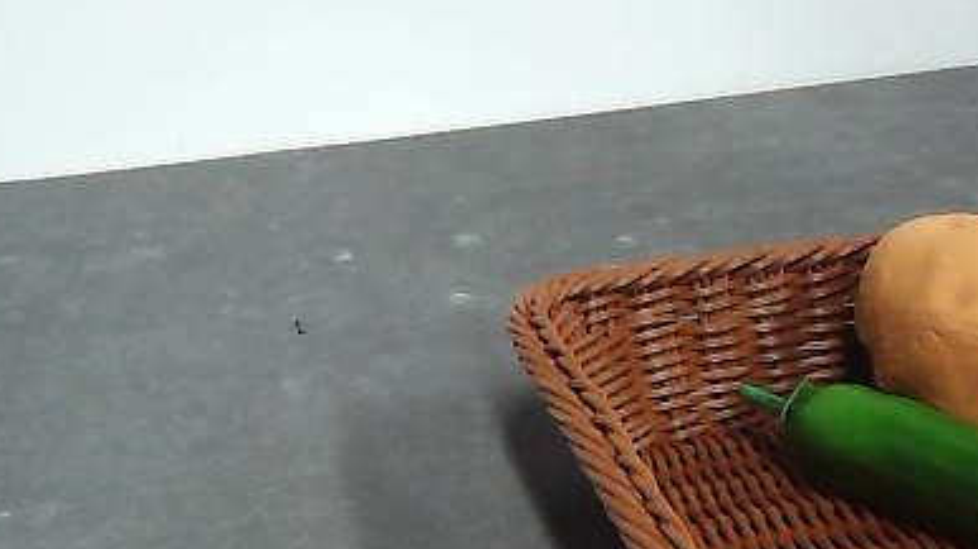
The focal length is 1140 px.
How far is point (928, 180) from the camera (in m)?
0.619
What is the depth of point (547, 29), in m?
0.765
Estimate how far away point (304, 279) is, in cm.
57.8
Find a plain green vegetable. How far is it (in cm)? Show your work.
Pixel: (938, 471)
Endpoints: (929, 526), (976, 426)
Apparent size = sqrt((976 - 929)^2 + (526 - 426)^2) = 110 px
Actual size ≈ 3.1 cm
Depth = focal length * actual size / apparent size = 1140 * 3.1 / 110 = 32.1 cm
